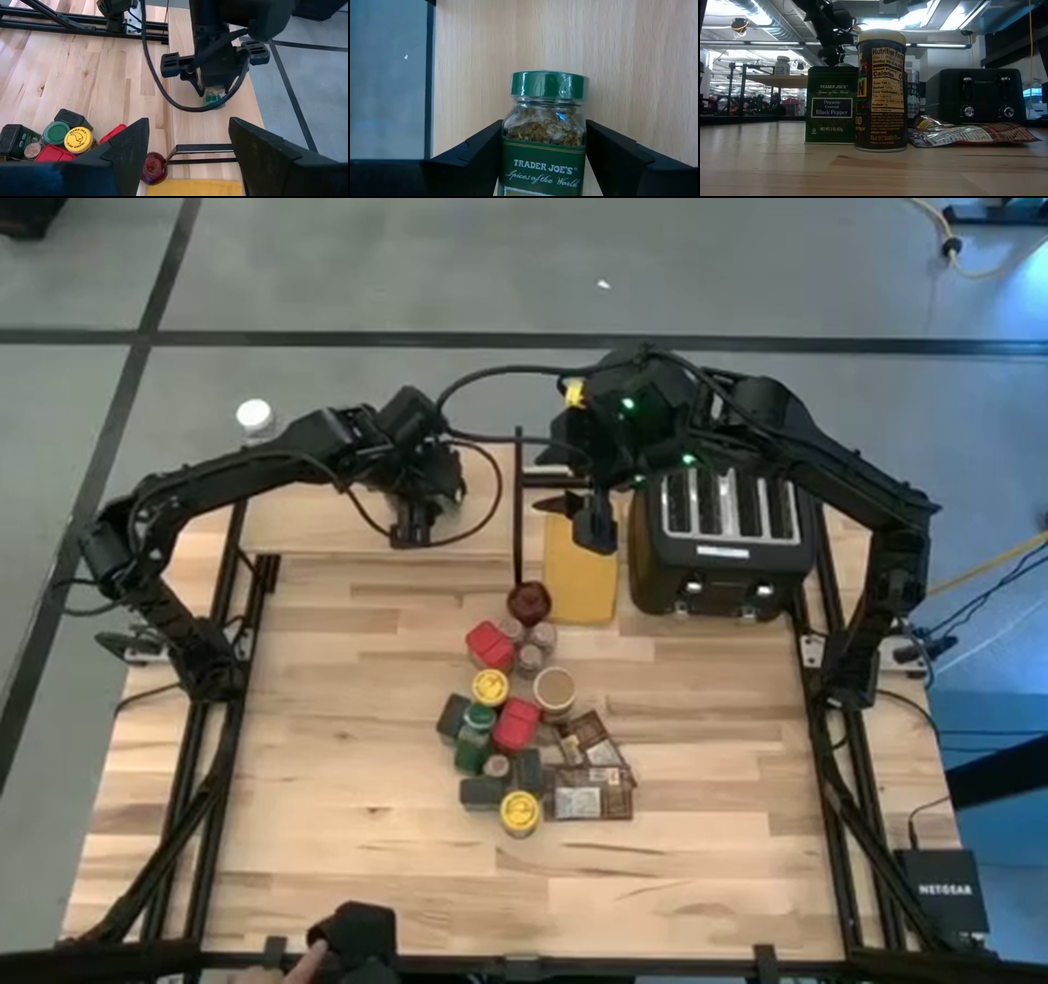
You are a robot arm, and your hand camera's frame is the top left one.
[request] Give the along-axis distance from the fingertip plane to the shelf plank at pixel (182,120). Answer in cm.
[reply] Looks like 22 cm.
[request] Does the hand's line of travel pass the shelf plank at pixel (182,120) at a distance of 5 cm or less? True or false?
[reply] False.
